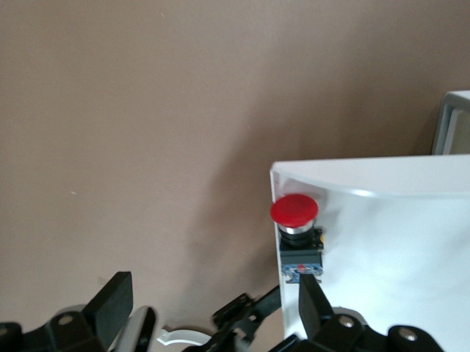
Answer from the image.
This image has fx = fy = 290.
What's the left-right and up-down distance between where the gripper is pointing and the red-capped button at 292,210?
=> right: 6.0 cm / up: 2.1 cm
Compute the depth of the red-capped button at 292,210 in camera coordinates.
=> 24.7 cm
